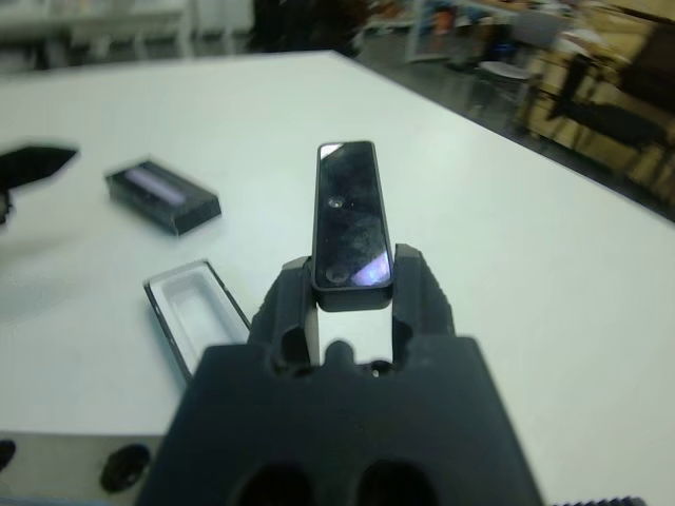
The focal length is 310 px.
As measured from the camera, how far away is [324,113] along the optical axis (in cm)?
50.2

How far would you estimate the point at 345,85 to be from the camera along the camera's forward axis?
593 millimetres

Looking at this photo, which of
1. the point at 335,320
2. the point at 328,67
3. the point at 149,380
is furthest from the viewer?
the point at 328,67

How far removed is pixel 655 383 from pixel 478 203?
0.251 meters

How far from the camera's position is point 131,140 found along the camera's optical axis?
1.230ft

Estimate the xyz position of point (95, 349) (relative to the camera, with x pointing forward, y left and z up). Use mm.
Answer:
(211, 172, -54)

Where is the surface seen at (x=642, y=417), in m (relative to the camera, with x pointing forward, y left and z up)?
(0.244, -0.237, -0.119)

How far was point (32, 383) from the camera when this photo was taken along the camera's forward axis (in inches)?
7.49

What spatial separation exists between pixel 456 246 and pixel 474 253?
0.020 meters

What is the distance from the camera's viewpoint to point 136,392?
19.8cm

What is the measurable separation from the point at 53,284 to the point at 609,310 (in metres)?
0.498

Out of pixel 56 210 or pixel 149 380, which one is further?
pixel 56 210

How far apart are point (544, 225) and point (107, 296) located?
467 mm

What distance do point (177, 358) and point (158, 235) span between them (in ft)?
0.454

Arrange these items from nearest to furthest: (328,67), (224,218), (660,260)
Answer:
(224,218), (660,260), (328,67)

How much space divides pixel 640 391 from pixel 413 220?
25.5cm

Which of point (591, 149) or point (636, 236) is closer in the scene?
point (636, 236)

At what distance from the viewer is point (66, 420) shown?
18.1 cm

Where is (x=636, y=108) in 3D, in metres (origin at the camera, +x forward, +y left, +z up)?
(1.767, -1.678, 0.947)

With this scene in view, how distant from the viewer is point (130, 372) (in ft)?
0.673

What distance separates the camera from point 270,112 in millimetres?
476

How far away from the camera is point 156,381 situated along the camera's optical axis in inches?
8.06
